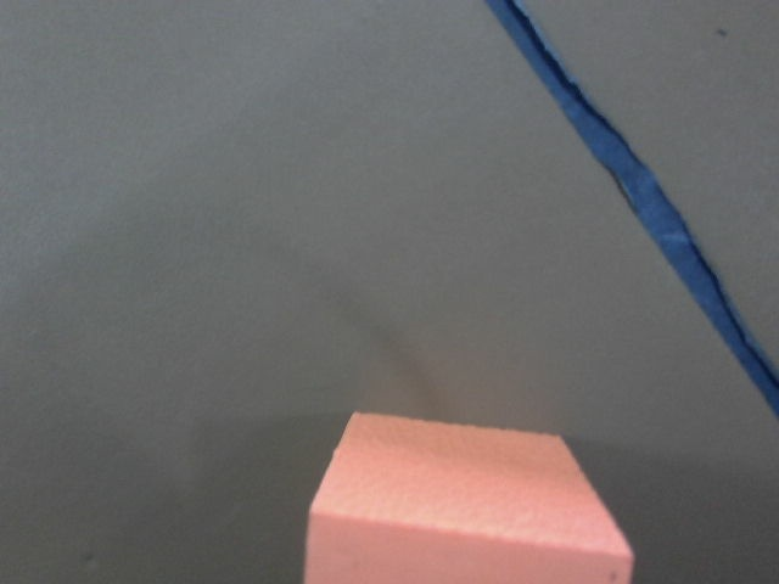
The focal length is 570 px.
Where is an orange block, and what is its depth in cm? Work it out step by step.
Location: (422, 501)
Edge pixels: (314, 498), (598, 498)
Size in pixels = 598 − 314 = 284 px
Real size ≈ 6.0 cm
Depth = focal length × real size / size in pixels = 570 × 6.0 / 284 = 12.0 cm
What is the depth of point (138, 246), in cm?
16.2
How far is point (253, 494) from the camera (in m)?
0.166
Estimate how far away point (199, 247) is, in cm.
16.1
